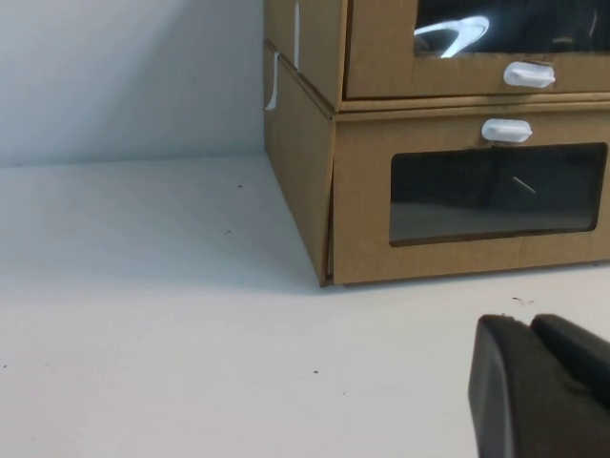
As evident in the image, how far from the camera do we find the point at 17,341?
1.292 feet

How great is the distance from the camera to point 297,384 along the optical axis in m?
0.36

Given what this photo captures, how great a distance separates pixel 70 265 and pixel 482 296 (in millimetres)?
334

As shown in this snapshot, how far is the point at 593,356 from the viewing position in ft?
0.32

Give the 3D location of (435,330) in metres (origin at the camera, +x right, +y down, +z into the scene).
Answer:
(0.097, 0.067, 0.412)

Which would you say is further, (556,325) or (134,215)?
(134,215)

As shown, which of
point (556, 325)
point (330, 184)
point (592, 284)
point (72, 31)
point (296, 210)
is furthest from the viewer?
point (72, 31)

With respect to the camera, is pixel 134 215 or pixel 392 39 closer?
pixel 392 39

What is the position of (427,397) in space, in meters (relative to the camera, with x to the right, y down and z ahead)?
(0.078, 0.098, 0.354)

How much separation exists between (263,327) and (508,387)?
0.33 meters

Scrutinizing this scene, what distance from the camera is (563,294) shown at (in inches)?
17.96

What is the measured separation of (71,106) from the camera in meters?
0.66

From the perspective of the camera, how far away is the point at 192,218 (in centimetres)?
56.3

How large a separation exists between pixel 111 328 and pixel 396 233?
0.22 metres

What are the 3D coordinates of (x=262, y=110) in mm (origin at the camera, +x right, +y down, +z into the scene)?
(-44, -153, 698)

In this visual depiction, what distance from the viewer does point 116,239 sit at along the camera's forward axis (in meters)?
0.52

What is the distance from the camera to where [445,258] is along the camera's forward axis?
0.46m

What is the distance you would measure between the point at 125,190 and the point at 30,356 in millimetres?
270

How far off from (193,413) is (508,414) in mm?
283

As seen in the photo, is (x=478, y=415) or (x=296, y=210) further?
(x=296, y=210)

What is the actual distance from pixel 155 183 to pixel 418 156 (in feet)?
1.08

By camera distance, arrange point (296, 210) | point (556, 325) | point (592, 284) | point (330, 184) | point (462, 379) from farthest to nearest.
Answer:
point (296, 210) > point (592, 284) > point (330, 184) > point (462, 379) > point (556, 325)

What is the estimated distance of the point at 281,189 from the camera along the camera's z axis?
24.18 inches
